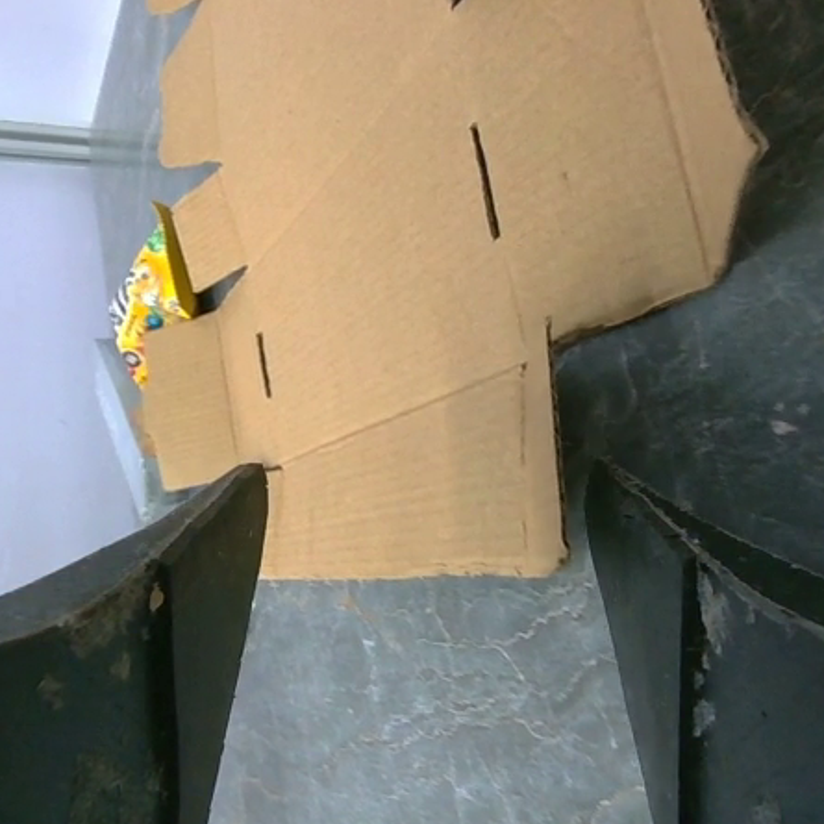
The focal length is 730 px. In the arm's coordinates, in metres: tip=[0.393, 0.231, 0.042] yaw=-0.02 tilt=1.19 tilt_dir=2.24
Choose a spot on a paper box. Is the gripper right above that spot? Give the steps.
Paper box: pixel (404, 230)
Going straight down, the gripper lands at: (531, 471)
Gap right in the image ≈ -0.061 m
Gap up in the image ≈ 0.062 m
Image right, in the arm's axes = (cos(yaw), sin(yaw)) = (cos(-0.02), sin(-0.02)) = (1.000, -0.020)
Image up, in the arm's axes = (-sin(yaw), cos(yaw)) = (0.020, 1.000)
Move = gap right · image right + gap up · image up = -0.061 · (1.000, -0.020) + 0.062 · (0.020, 1.000) = (-0.060, 0.063) m
Goal = tip + move = (0.393, 0.231) + (-0.060, 0.063) = (0.333, 0.294) m
Distance to move = √((-0.060)² + 0.063²) = 0.087 m
Lined up (within 0.02 m)? 0.087 ≥ 0.02, so no
